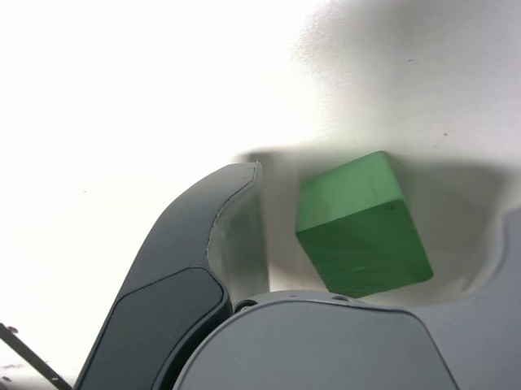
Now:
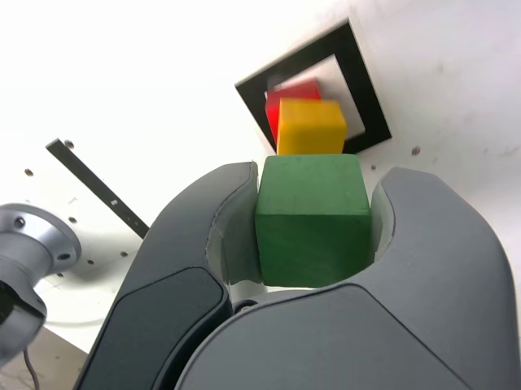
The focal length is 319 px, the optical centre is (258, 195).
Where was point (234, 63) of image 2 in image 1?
hidden
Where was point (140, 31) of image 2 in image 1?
[105, 276]
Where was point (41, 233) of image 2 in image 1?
out of view
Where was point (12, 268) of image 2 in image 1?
out of view
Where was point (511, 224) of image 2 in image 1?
out of view
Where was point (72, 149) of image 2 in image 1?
[15, 333]
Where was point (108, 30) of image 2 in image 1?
[70, 266]
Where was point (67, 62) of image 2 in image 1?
[22, 276]
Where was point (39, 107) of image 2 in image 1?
out of view
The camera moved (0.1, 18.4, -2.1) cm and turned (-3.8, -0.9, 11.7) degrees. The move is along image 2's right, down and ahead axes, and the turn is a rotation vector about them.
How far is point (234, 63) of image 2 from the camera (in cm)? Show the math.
Same point in image 1: hidden, so can't triangulate
Depth by eye ≈ 24.8 cm
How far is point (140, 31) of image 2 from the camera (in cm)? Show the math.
Same point in image 1: (105, 276)
Lens distortion: small
Corrected for the turn = (105, 276) rotated by (3.8, 0.9, -11.7) degrees = (131, 281)
Parallax in y = 281 - 31 = 250 px
Pixels from centre = 281 - 195 = 86 px
Depth = (focal length · move down - pixels from centre · move ahead) / parallax = (319 · 18.4 - 86 · (-2.1)) / 250 = (5869.6 - (-180.6)) / 250 = 6050.2 / 250 = 24.2 cm
